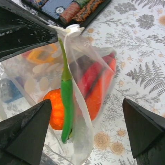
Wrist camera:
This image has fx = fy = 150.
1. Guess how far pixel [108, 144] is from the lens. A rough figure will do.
Somewhere near 36 centimeters.
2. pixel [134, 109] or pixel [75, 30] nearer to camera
Going with pixel [134, 109].
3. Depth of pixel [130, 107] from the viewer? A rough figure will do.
Its depth is about 12 centimeters.
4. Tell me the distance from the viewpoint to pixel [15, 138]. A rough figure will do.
Estimated at 8 centimeters.
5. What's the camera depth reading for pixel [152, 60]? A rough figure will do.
It's roughly 42 centimeters from the lens.
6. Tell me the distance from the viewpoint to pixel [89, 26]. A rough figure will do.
51 centimeters or so.
